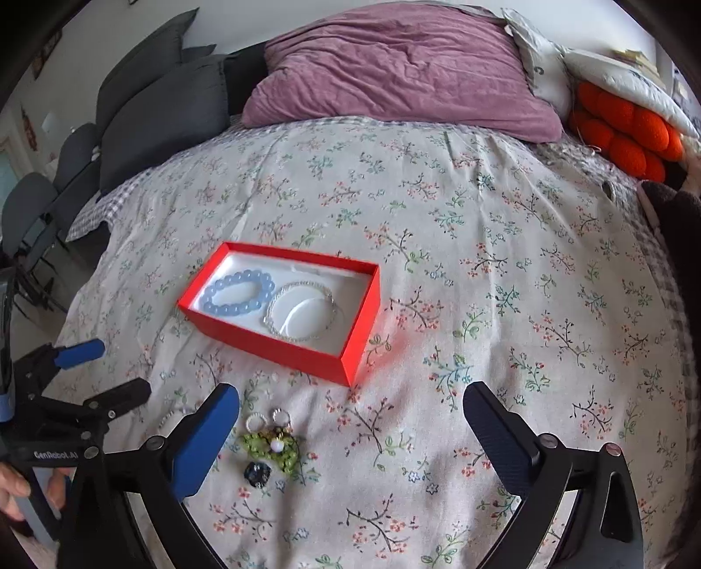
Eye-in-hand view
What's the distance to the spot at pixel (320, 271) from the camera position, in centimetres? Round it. Roughly 25 cm.
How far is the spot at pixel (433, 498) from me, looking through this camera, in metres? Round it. 0.16 m, roughly.
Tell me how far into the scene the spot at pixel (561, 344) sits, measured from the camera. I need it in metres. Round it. Maybe 0.21 m.
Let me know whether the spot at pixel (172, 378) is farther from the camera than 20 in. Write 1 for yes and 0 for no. 0
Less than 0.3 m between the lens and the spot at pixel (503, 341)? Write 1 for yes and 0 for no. 1
